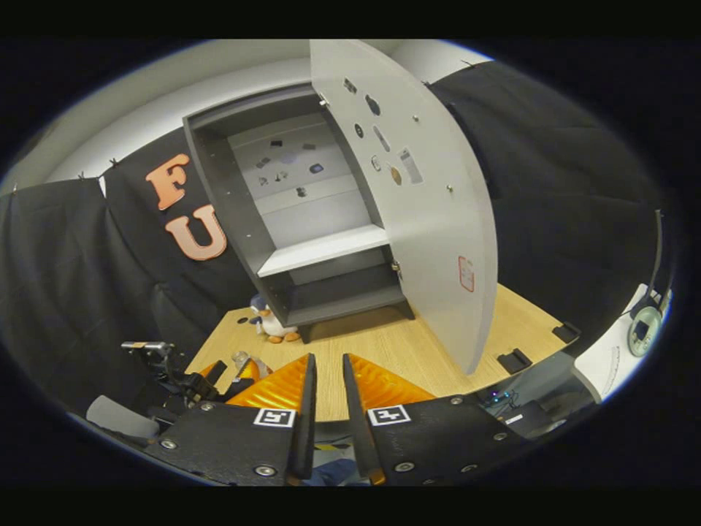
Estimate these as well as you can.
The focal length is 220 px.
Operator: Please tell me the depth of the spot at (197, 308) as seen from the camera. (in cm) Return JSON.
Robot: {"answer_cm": 94.9}
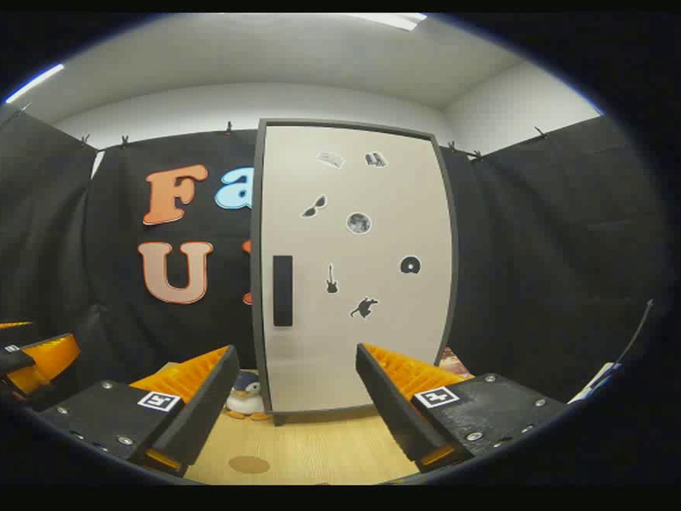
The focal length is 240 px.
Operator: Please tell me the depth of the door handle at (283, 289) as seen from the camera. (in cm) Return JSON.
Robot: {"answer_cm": 38.9}
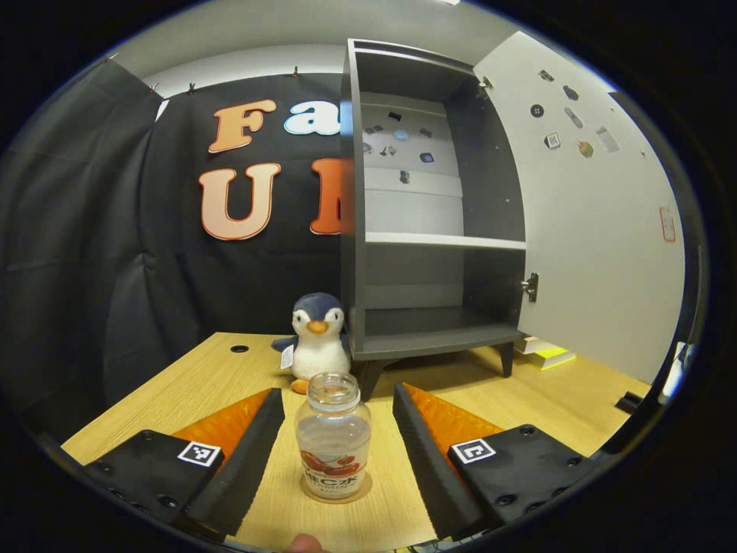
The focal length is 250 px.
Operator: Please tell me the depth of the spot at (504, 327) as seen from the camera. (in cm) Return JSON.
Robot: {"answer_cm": 19.3}
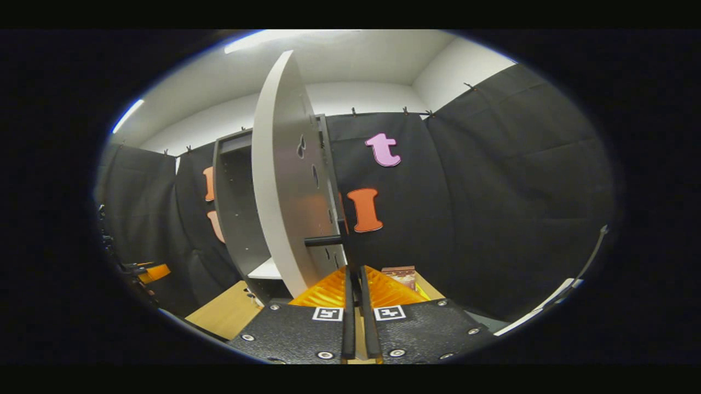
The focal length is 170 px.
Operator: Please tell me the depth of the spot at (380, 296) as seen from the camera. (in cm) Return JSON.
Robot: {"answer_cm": 9.3}
